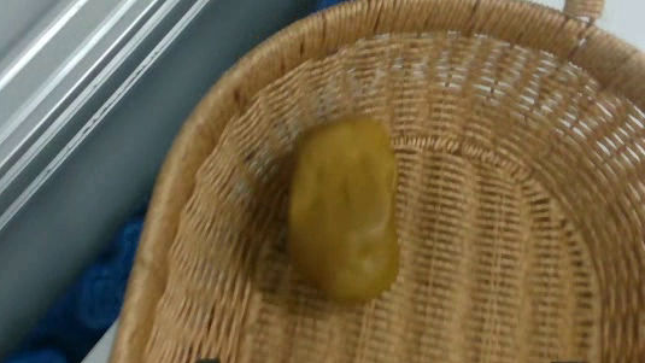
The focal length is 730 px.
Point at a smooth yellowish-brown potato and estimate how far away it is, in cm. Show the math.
Pixel: (344, 209)
Edge pixels: (343, 118), (343, 303)
Size in pixels = 303 - 118 = 185 px
Real size: about 9.1 cm
Distance = focal length * real size / size in pixels = 730 * 9.1 / 185 = 35.9 cm
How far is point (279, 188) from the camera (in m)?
0.397
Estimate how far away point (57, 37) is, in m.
0.527
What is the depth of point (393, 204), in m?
0.341
